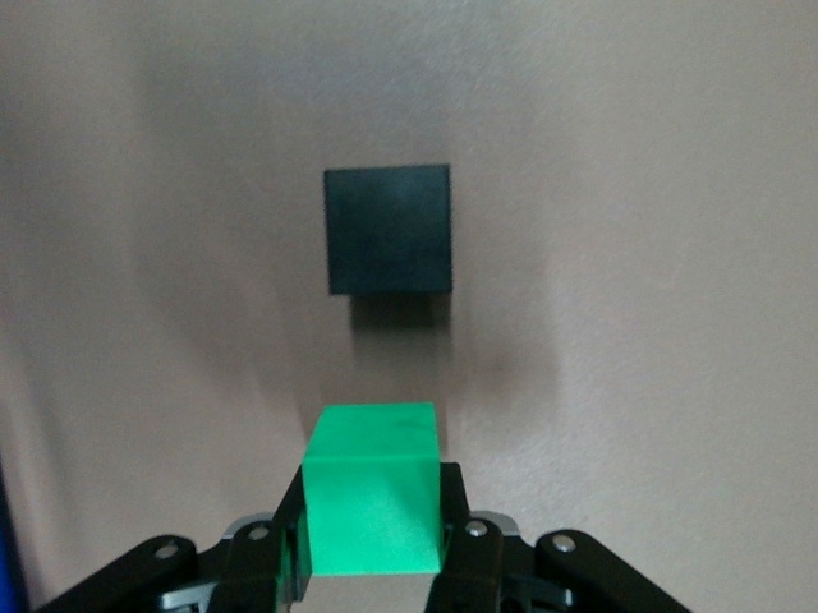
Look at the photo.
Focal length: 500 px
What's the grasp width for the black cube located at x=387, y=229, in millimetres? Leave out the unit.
33

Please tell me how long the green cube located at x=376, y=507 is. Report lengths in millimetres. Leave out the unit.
51

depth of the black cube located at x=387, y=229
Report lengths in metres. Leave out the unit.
0.132

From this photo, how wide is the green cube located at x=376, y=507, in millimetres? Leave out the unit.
34

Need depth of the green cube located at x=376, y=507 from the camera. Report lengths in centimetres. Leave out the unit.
12.3

